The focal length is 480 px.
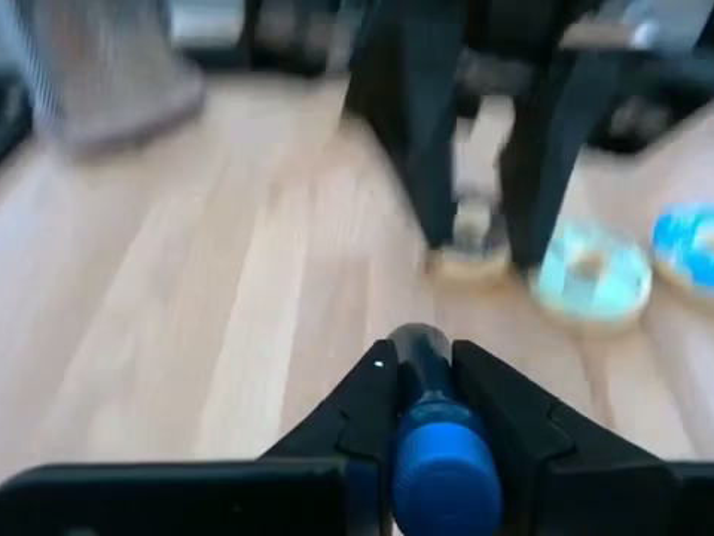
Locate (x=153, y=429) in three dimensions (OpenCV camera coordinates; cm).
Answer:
(-11.8, 9.4, 28.3)

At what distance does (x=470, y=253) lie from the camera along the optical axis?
33.9 centimetres

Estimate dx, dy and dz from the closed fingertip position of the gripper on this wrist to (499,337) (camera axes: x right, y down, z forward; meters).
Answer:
(0.080, 0.026, 0.207)

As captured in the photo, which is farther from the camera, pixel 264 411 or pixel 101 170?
pixel 101 170

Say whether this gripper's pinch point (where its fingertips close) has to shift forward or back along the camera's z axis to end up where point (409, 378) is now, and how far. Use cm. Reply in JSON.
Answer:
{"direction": "back", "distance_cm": 2.0}

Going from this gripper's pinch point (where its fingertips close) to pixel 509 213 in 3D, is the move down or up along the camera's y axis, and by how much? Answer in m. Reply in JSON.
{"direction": "up", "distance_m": 0.041}

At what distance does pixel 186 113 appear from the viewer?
516 millimetres

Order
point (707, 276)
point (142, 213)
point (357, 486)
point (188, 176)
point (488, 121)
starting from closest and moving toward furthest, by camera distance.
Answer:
1. point (357, 486)
2. point (707, 276)
3. point (142, 213)
4. point (188, 176)
5. point (488, 121)

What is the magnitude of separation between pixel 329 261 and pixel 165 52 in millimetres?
285

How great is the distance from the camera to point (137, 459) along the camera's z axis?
272 millimetres

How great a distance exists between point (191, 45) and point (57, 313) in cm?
38.5

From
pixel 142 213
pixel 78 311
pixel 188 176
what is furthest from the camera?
pixel 188 176

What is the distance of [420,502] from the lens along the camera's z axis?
6.0 centimetres

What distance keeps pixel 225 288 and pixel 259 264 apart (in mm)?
32

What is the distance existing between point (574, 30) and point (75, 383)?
33.0 cm

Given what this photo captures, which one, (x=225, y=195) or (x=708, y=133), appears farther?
(x=708, y=133)

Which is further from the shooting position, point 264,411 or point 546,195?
point 264,411

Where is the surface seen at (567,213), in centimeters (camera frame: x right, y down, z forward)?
(17.7, -4.5, 39.7)

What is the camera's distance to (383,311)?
0.33m

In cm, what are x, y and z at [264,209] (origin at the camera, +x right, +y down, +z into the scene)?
(-7.8, -4.9, 41.1)

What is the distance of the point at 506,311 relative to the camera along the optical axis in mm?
330

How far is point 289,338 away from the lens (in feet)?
1.06

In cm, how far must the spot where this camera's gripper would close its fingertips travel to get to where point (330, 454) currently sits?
5.3

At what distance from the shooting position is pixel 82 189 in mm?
436

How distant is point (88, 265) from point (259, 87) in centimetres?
28.8

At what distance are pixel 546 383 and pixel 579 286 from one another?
0.07m

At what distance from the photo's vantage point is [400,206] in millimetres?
409
